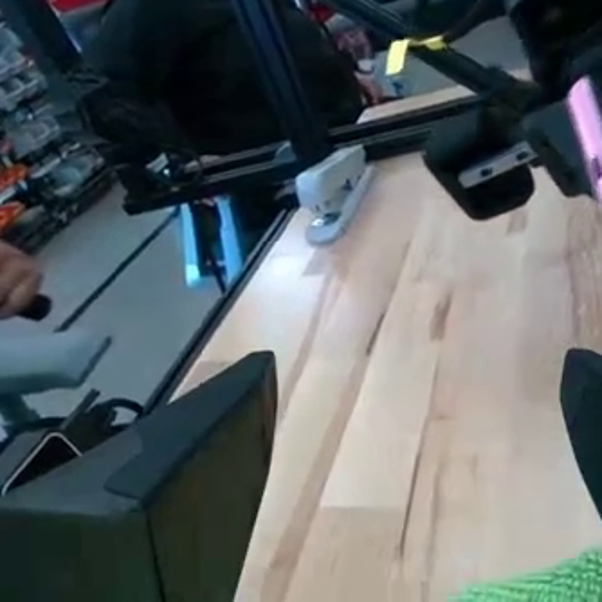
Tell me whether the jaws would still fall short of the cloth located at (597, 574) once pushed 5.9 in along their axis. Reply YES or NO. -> NO
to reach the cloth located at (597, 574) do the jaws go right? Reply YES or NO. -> YES
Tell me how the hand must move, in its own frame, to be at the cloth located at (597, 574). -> right: 2.8 in / down: 4.5 in / forward: 2.4 in
